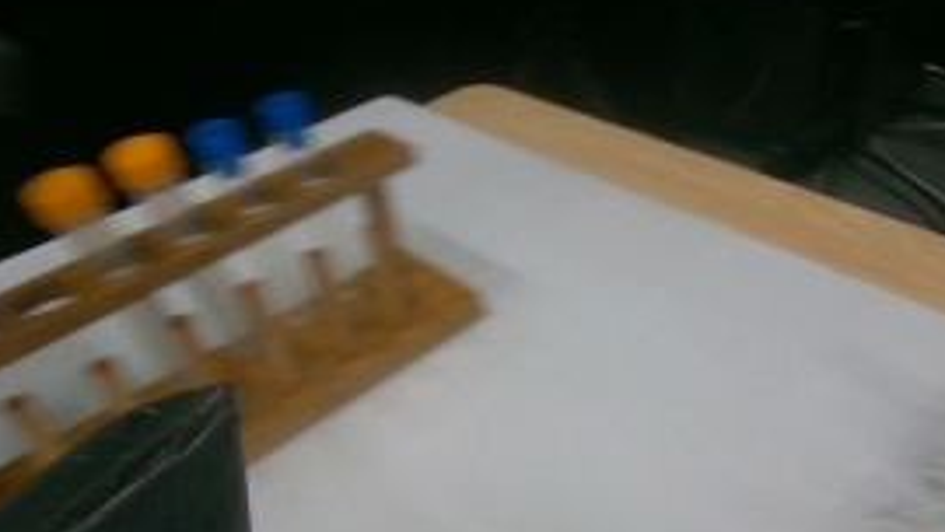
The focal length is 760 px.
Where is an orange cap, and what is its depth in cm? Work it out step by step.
Location: (61, 197)
Edge pixels: (54, 169), (76, 224)
Apparent size = sqrt((76 - 54)^2 + (224 - 169)^2) = 59 px
Real size ≈ 2.1 cm
Depth = focal length * real size / apparent size = 760 * 2.1 / 59 = 27.1 cm
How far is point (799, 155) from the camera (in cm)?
164.2
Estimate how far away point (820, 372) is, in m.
0.343
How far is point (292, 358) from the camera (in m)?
0.356
